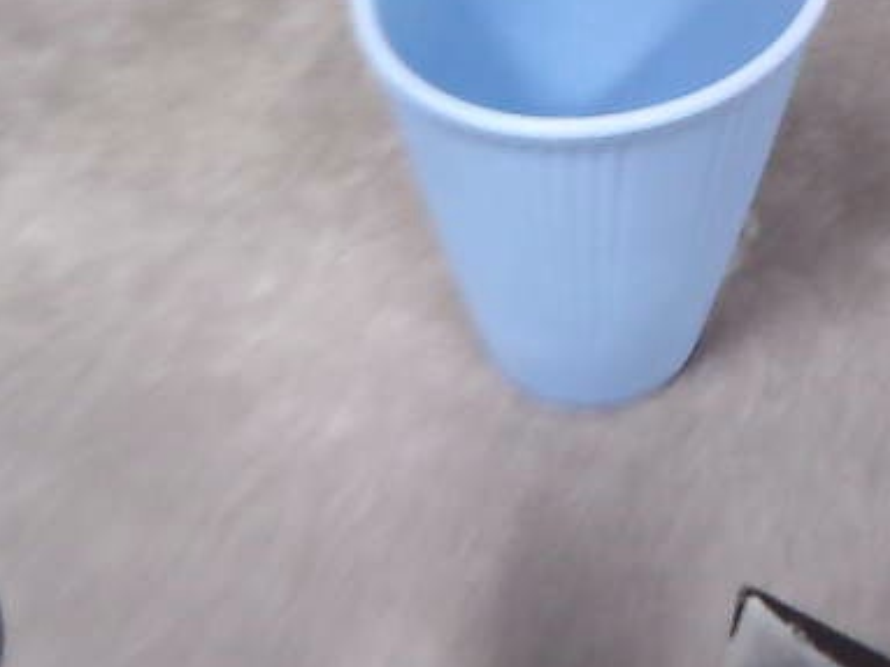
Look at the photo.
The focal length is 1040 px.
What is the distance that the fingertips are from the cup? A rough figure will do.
About 15 cm.
